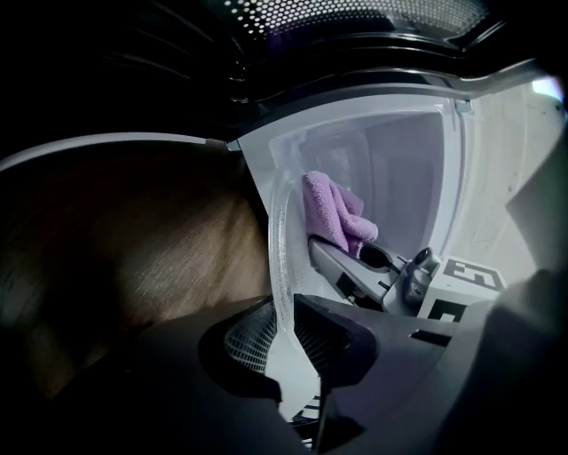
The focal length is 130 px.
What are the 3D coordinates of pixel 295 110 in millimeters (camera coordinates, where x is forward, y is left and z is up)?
(82, -9, 91)

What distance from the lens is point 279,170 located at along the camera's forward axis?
0.132m

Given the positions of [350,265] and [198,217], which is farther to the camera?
[350,265]

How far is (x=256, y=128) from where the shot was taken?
0.098 metres

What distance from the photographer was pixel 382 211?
0.317 metres

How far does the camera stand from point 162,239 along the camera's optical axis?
0.215 feet

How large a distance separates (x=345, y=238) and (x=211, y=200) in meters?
0.138

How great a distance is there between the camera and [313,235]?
0.490 ft

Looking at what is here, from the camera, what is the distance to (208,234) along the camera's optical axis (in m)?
0.101

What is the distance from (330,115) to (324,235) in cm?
11.4

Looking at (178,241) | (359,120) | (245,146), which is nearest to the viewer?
(178,241)

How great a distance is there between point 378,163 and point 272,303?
14.78 inches

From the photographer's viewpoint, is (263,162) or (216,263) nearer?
(216,263)

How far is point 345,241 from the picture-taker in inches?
5.38

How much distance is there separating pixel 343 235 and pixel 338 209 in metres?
0.027

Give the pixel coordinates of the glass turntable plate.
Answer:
(276, 239)

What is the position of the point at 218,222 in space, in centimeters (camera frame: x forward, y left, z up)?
(11.3, 5.8, 0.7)

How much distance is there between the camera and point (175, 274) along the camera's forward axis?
2.74 inches
